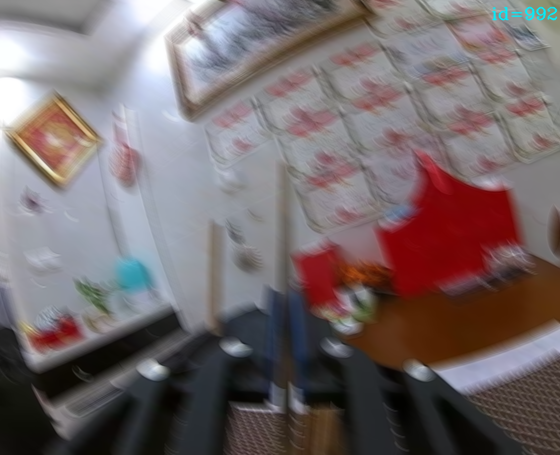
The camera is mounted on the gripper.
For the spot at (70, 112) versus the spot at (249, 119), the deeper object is the spot at (70, 112).
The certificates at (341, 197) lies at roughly 36 in from the camera.
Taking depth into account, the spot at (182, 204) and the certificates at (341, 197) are 30 in apart.
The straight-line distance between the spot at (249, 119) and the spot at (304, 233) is 20 in.
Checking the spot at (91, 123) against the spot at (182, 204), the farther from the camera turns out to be the spot at (91, 123).
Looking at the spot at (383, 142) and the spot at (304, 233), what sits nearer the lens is the spot at (383, 142).
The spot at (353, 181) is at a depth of 35 in.
